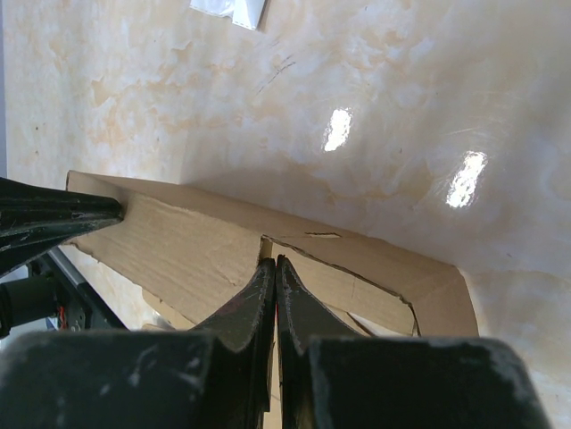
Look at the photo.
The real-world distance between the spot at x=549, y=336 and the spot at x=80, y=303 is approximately 0.491 metres.
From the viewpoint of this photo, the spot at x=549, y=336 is 0.153 metres away.
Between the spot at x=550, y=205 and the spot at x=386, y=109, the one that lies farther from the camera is the spot at x=386, y=109.
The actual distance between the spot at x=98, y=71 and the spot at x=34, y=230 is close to 0.275 metres.
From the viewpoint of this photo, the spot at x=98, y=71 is 0.369 metres away.
